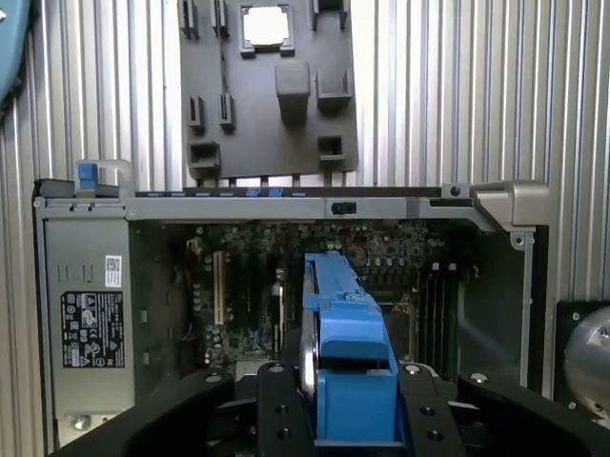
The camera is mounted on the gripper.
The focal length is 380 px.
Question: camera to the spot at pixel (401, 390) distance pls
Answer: 4.1 inches.

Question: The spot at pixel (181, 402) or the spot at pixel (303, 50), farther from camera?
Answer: The spot at pixel (303, 50).

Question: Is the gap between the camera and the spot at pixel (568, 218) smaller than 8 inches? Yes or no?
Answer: No.

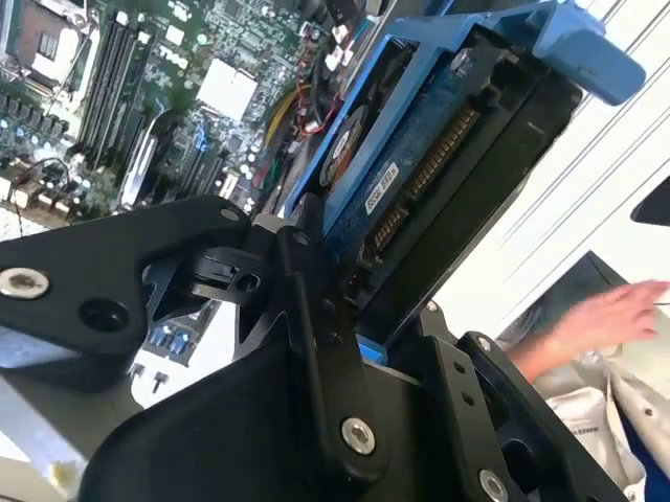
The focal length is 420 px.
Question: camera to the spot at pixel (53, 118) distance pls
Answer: 15.8 inches.

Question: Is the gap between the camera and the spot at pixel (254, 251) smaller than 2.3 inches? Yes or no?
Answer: No.

